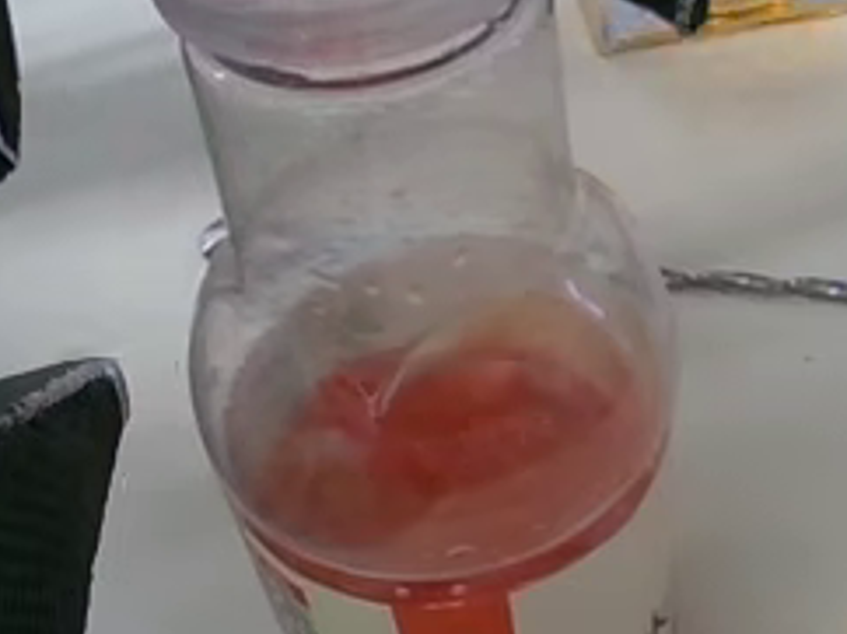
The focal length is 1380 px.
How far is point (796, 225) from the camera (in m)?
0.349
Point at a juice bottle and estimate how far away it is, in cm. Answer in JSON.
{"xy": [432, 313], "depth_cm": 15.1}
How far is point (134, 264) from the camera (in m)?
0.363
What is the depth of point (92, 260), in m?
0.366
